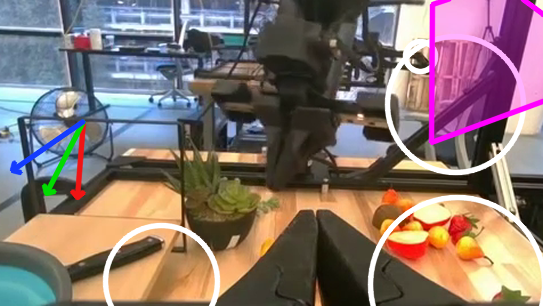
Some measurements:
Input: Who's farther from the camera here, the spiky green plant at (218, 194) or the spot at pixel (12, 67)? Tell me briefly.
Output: the spot at pixel (12, 67)
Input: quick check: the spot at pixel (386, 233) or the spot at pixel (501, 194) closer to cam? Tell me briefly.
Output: The spot at pixel (386, 233), I think.
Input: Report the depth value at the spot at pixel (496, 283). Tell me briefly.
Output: Roughly 17.9 in from the viewpoint.
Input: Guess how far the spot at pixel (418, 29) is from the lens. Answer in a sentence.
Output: The camera is 165.9 in from the spot at pixel (418, 29).
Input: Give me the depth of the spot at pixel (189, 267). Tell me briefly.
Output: 18.9 in.
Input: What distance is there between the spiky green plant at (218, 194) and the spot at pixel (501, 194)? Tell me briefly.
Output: ~19.7 in
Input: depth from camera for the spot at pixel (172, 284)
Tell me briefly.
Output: Maybe 17.6 in.
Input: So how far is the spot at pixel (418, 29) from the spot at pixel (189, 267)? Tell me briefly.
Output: approx 174.8 in
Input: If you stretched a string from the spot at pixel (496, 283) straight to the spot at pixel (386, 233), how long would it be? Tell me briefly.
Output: Estimated: 6.0 in.
